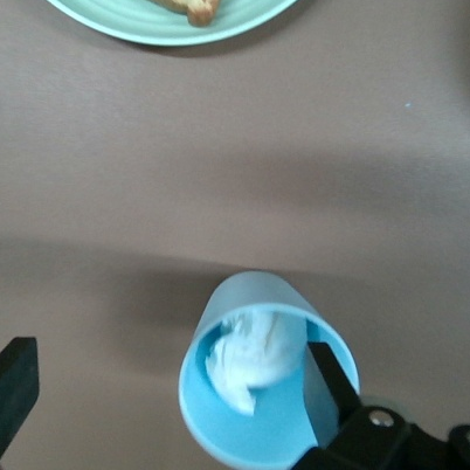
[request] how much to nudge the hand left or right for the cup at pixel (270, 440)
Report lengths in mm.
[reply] It comes to 43 millimetres right.
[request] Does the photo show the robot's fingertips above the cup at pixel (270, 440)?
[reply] Yes.
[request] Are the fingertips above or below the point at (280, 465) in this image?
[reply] In the image, the fingertips are above the point at (280, 465).
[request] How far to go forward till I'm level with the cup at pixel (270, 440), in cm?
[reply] Estimated 4.2 centimetres.
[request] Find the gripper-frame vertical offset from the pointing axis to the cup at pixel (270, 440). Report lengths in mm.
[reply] It's 57 millimetres down.
